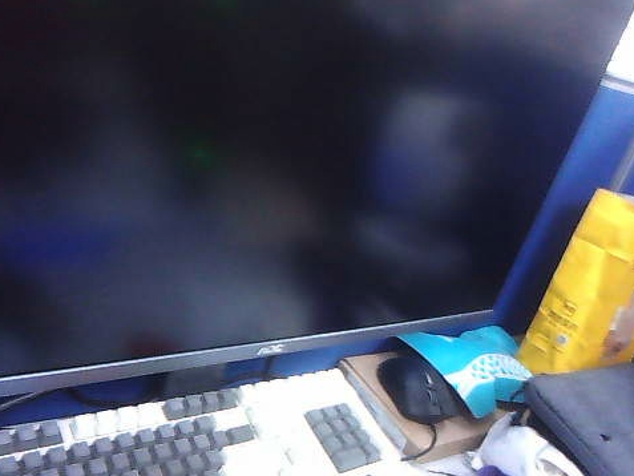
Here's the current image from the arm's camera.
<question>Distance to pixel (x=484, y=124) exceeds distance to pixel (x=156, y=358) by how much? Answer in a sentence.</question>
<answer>Pixel (x=484, y=124) is farther by 7.6 centimetres.</answer>
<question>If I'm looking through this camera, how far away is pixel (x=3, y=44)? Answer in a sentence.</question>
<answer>That's 29.3 centimetres.</answer>
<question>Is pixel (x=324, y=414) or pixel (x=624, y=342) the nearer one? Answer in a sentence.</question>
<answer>Pretty sure it's pixel (x=324, y=414).</answer>
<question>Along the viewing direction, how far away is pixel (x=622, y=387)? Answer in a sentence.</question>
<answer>That's 78.7 centimetres.</answer>
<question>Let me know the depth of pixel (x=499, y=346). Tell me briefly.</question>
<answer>Roughly 88.2 centimetres.</answer>
